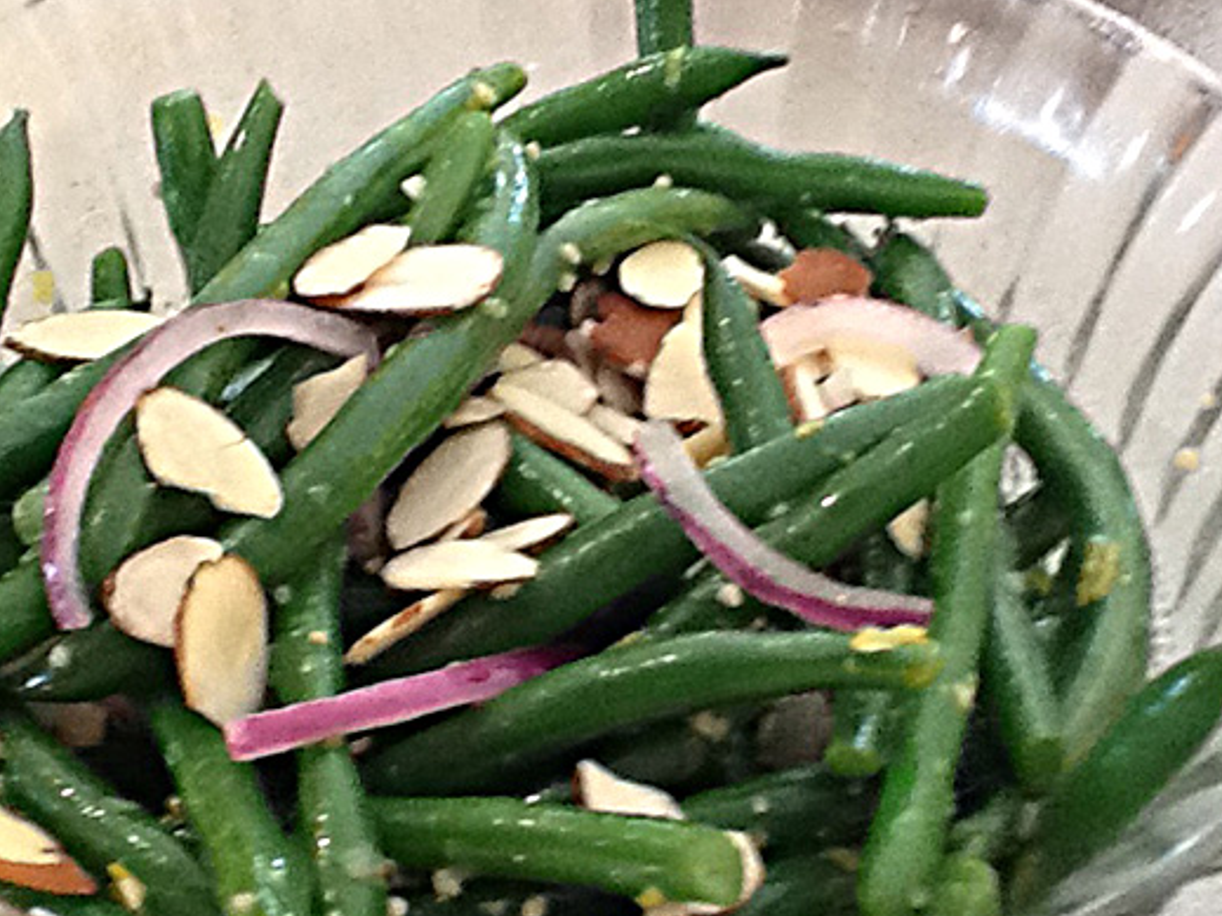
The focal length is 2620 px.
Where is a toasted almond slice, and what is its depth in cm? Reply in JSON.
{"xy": [222, 641], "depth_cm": 30.9}
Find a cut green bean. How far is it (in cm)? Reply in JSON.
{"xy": [634, 698], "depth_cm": 30.6}
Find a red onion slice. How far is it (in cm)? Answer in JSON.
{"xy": [389, 702], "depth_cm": 30.7}
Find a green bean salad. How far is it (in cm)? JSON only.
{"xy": [495, 561], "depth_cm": 31.7}
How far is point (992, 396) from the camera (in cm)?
31.5
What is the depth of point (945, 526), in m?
0.326
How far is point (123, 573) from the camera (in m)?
0.312
